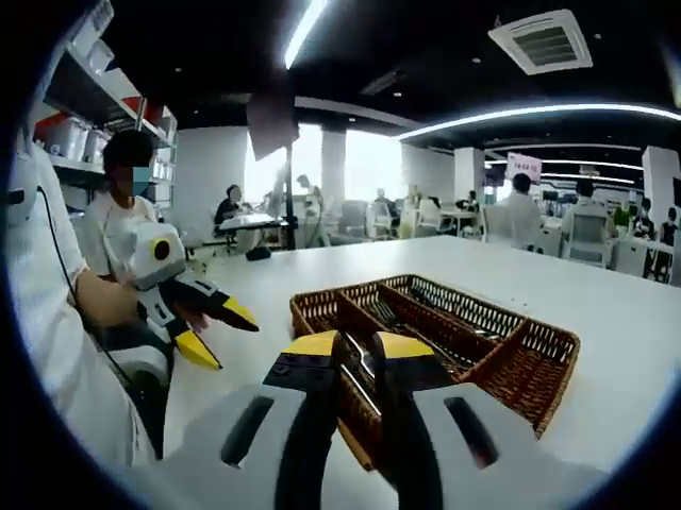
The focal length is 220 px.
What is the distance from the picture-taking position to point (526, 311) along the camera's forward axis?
1.092 feet

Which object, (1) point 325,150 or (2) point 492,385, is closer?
(2) point 492,385

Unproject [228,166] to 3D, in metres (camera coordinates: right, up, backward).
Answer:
(-2.270, 1.310, -3.509)

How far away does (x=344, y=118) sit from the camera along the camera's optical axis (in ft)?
14.15

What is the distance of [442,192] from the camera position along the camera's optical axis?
5.25m

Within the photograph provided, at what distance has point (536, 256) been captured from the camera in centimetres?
75.7

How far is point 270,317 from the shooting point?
356mm

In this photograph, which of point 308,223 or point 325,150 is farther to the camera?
point 325,150

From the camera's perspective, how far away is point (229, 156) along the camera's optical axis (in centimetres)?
349.6

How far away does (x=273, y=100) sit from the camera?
0.79 m

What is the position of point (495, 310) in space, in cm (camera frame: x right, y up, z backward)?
(20.9, -10.7, -27.3)

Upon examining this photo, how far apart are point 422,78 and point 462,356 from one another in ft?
11.28

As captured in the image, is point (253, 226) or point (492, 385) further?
point (253, 226)

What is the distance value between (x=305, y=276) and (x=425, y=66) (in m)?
3.04

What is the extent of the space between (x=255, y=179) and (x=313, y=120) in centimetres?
172.3

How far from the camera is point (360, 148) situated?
15.034ft

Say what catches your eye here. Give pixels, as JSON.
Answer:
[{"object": "brown wicker cutlery tray", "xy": [544, 361]}]

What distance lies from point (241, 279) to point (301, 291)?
0.18 meters
